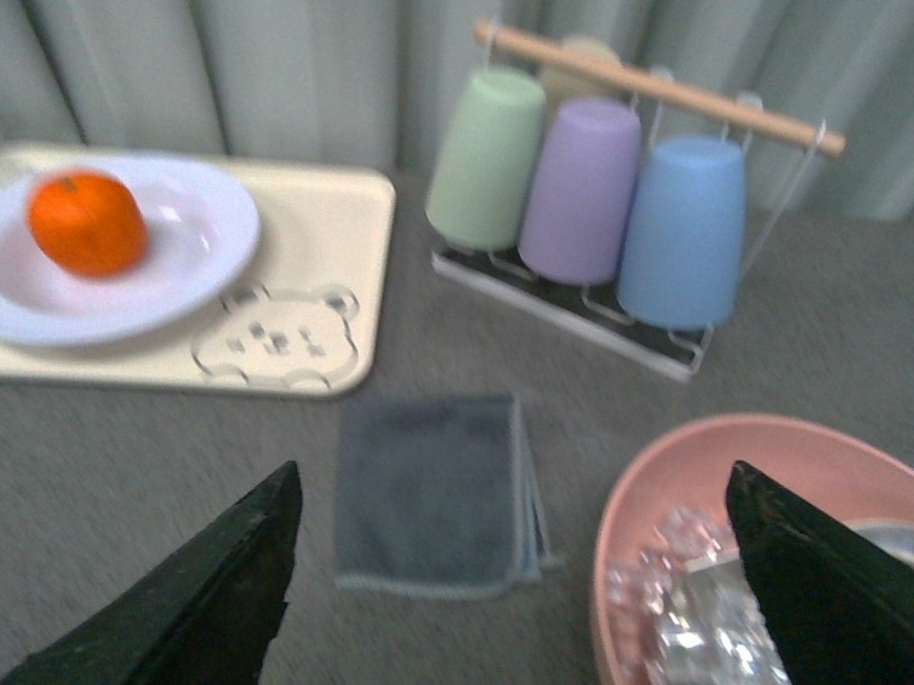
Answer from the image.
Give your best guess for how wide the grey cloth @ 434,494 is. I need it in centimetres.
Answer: Approximately 12.4 cm.
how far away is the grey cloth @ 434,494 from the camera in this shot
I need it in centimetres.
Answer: Approximately 34.5 cm.
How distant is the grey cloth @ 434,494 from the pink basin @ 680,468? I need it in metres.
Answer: Approximately 0.141 m.
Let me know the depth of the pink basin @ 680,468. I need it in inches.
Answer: Approximately 11.6 in.
